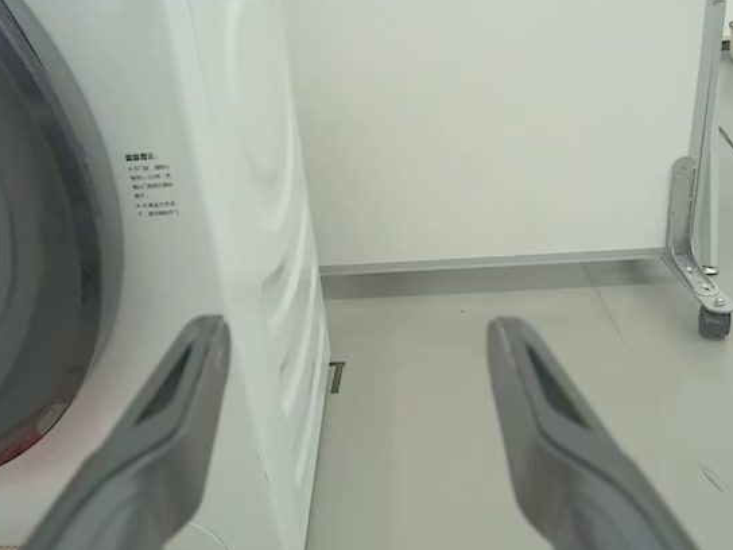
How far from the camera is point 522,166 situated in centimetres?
105.0

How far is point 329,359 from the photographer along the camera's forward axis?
1.051 m

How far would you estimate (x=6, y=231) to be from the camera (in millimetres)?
415

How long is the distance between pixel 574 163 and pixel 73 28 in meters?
0.820

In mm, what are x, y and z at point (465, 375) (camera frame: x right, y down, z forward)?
(142, 148, 983)

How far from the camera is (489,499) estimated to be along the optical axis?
752 mm

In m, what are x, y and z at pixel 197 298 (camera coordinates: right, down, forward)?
(-0.124, 0.016, 0.467)

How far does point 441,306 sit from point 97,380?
758 millimetres

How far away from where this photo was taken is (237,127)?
0.525 m

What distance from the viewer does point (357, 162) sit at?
3.453ft

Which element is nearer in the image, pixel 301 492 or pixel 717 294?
pixel 301 492

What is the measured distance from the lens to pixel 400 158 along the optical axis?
1.047 meters

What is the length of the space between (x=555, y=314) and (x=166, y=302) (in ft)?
2.610

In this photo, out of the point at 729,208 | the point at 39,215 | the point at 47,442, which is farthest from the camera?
the point at 729,208

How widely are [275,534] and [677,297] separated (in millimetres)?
842

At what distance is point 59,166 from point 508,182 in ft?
2.601

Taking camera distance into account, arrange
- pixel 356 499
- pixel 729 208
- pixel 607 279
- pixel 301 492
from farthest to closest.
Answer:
1. pixel 729 208
2. pixel 607 279
3. pixel 356 499
4. pixel 301 492

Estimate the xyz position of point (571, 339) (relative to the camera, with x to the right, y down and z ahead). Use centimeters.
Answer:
(31.5, 9.9, 104.3)

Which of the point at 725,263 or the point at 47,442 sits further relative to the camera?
the point at 725,263

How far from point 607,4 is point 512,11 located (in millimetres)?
125

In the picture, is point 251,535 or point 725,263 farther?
point 725,263

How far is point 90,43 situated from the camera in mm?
392

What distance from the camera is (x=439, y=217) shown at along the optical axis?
1095 mm
